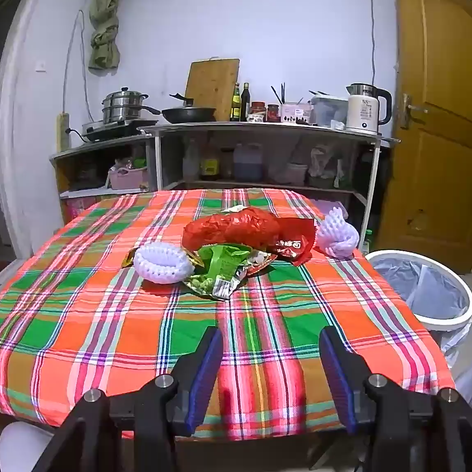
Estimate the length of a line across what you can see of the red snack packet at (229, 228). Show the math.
Real size: about 11.8 cm
Endpoints: (183, 229), (280, 228)
Size in the image = sqrt((280 - 183)^2 + (229 - 228)^2) = 97 px
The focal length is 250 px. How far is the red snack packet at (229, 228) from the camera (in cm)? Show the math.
Depth = focal length * real size / size in the image = 250 * 11.8 / 97 = 30.4 cm
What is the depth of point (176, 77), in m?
1.157
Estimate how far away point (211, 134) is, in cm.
124.2
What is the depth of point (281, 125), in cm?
93.0
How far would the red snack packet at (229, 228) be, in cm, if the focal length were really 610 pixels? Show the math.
Depth = focal length * real size / size in the image = 610 * 11.8 / 97 = 74.2 cm
